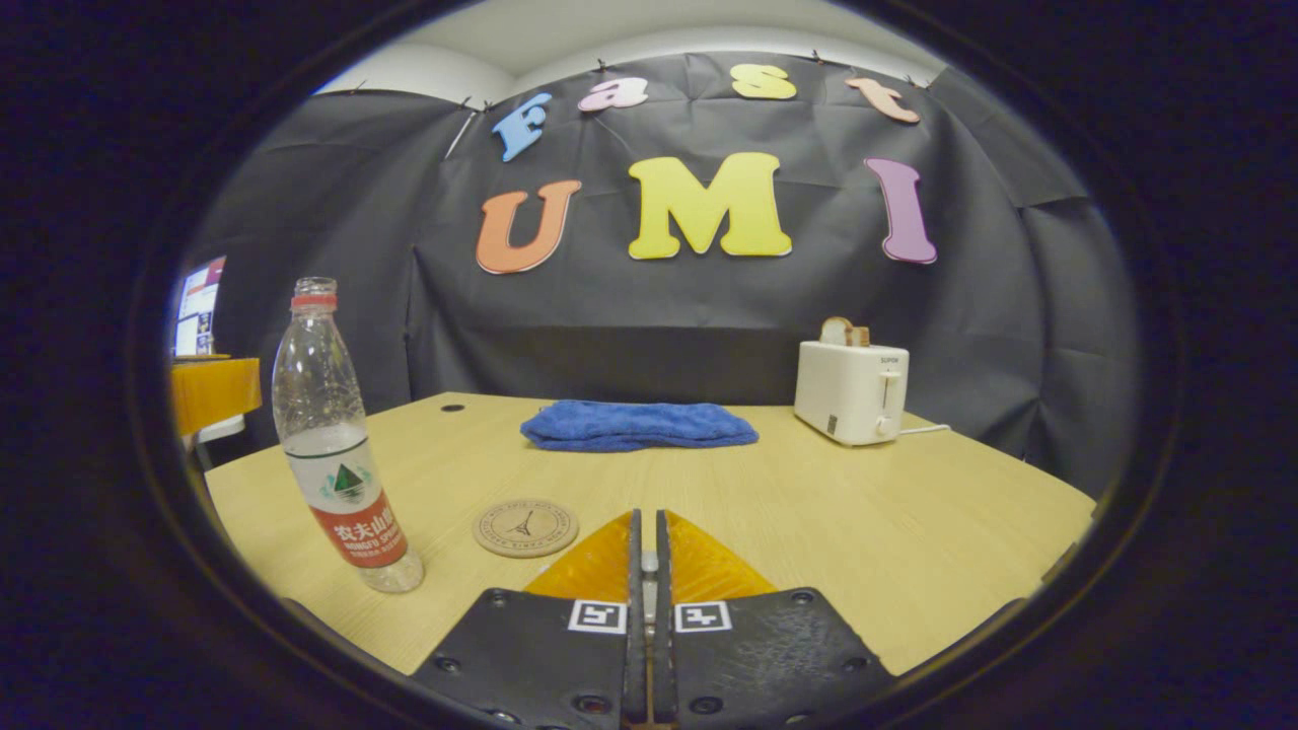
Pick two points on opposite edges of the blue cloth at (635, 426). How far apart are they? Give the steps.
Real size ≈ 35.7 cm
Edge pixels: (522, 424), (753, 430)
Apparent size = √((753 − 522)² + (430 − 424)²) = 231 px
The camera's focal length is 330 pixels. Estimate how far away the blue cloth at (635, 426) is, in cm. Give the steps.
Depth = focal length × real size ÷ apparent size = 330 × 35.7 ÷ 231 = 51.0 cm
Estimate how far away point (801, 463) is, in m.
0.395
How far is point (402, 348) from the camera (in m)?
0.811
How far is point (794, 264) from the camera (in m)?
0.633
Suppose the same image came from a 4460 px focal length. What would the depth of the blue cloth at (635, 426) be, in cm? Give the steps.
Depth = focal length × real size ÷ apparent size = 4460 × 35.7 ÷ 231 = 689.3 cm
